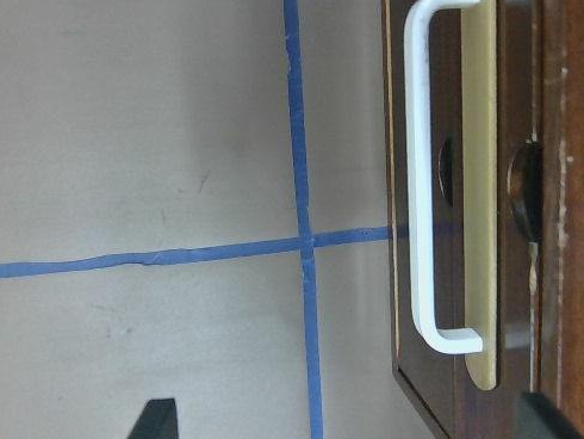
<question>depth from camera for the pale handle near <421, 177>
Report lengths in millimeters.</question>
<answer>258 mm</answer>
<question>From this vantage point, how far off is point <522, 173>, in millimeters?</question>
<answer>218 mm</answer>
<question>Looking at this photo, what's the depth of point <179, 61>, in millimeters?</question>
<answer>374 mm</answer>
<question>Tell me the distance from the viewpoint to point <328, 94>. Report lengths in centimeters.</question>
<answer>39.2 cm</answer>
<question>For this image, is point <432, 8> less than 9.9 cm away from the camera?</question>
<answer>no</answer>
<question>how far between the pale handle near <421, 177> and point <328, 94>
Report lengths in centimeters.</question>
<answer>15.5 cm</answer>
